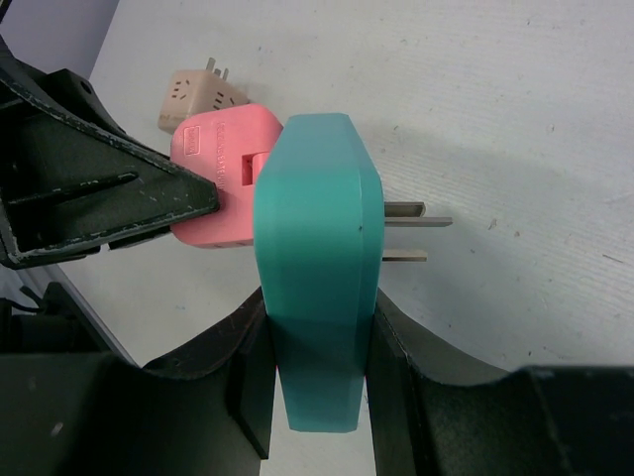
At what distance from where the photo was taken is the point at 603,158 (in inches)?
8.31

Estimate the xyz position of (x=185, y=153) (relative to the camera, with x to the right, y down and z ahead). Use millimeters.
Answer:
(-67, -44, 186)

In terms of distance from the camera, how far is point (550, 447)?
31 millimetres

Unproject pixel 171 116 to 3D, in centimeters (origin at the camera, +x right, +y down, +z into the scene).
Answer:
(-13.7, -11.5, 34.8)

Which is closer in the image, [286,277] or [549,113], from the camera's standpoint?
[286,277]

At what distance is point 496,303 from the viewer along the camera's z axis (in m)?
0.228

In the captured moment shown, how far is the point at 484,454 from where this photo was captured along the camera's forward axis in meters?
0.044

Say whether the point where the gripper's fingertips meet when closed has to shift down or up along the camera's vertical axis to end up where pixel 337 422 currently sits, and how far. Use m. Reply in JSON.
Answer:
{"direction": "down", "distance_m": 0.052}

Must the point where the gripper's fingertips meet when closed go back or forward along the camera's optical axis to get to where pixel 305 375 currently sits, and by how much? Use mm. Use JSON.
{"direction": "back", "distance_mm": 21}

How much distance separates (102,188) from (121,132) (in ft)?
0.195

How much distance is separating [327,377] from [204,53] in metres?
0.424

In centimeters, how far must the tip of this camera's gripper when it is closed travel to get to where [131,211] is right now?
8.8

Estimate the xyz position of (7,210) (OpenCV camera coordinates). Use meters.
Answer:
(-0.123, -0.013, 0.149)

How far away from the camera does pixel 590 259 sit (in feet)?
0.678

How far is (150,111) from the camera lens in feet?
1.570

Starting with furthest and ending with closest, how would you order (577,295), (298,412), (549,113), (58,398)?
(549,113) → (577,295) → (298,412) → (58,398)

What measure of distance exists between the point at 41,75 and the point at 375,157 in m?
0.208

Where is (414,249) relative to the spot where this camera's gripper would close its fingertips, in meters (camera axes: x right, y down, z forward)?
(0.061, -0.014, 0.112)

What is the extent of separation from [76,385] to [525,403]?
3.9 cm

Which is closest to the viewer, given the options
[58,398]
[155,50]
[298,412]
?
[58,398]

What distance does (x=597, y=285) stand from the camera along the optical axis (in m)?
0.203

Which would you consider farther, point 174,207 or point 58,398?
point 174,207

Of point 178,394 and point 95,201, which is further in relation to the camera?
point 95,201

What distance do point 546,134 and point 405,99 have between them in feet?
0.329

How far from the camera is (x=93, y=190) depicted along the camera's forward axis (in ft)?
0.536

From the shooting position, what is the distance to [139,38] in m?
0.527

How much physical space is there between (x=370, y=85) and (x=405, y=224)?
0.118 m
